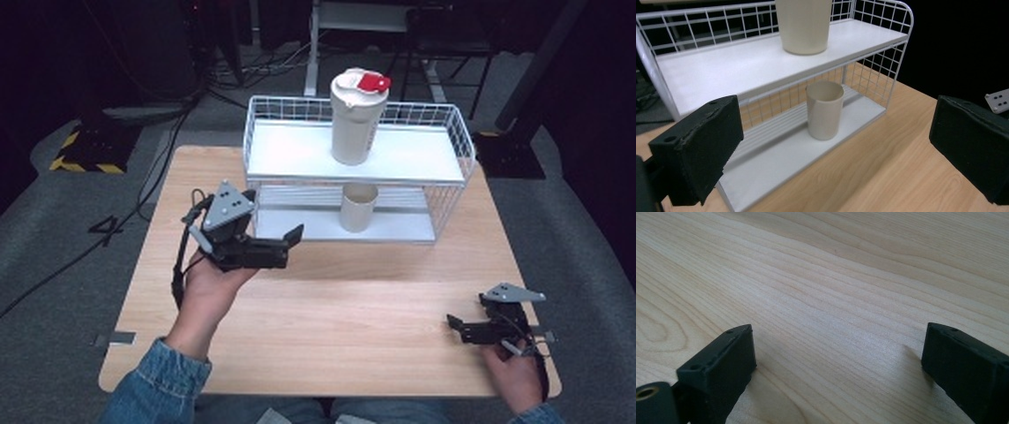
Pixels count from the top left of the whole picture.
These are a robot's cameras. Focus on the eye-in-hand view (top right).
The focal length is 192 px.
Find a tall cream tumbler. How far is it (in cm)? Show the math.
Location: (804, 27)
Opposite edges: (779, 27), (829, 27)
Size in pixels = 829 - 779 = 50 px
Real size ≈ 6.9 cm
Distance = focal length × real size / size in pixels = 192 × 6.9 / 50 = 26.5 cm
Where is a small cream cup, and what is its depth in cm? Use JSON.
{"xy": [825, 109], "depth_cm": 33.7}
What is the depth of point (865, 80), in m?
0.618
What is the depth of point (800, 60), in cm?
25.9
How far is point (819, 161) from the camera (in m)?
0.372
